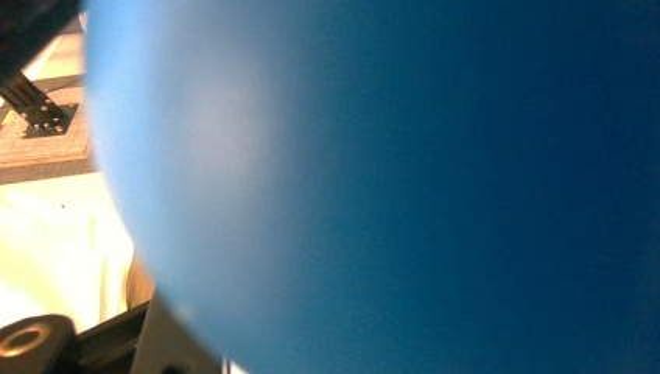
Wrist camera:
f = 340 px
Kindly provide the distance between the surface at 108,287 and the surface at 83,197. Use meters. about 1.175 m
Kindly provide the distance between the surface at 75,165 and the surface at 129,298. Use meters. about 1.357 m
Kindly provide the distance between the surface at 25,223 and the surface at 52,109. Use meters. about 1.570 m
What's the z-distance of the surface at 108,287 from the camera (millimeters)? about 351 mm
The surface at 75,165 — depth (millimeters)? about 1415 mm
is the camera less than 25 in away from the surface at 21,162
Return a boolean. false
